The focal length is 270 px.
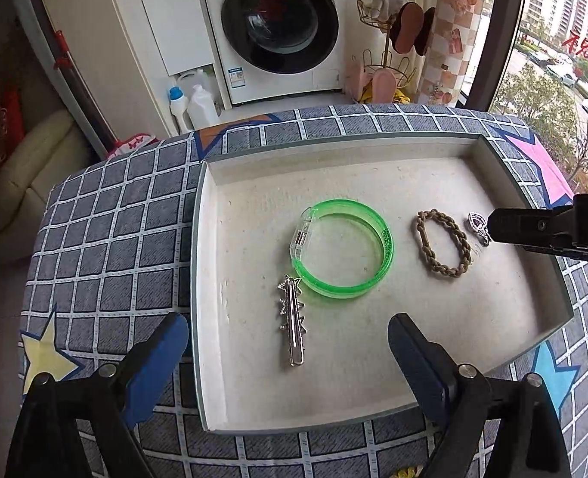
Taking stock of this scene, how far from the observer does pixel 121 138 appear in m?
0.858

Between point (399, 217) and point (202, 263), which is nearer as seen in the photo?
point (202, 263)

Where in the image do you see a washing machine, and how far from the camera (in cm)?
(280, 24), 80.4 cm

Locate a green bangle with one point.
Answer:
(376, 222)

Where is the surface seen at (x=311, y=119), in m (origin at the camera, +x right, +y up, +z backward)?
(0.020, 0.137, -0.282)

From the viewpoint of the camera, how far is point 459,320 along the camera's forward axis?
0.163m

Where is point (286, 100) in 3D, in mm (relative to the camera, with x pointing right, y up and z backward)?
(-36, 720, -1250)

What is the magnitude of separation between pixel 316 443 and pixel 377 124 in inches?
12.16

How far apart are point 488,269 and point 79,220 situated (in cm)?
42.8

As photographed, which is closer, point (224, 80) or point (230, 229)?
point (230, 229)

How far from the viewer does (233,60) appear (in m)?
1.000

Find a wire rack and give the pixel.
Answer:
(388, 54)

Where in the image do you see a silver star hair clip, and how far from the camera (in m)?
(293, 326), 0.168 m

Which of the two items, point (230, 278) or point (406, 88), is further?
point (406, 88)

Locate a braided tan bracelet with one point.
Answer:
(444, 244)

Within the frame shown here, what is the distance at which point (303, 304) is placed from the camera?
7.07 inches

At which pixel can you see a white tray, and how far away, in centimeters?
(216,274), 19.7 centimeters

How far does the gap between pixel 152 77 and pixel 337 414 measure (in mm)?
1172

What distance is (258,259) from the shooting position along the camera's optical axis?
202mm

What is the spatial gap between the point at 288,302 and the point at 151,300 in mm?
115

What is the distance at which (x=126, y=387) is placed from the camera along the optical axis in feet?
0.194

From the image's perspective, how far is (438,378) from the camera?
0.065 m

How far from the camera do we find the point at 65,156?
73.8cm
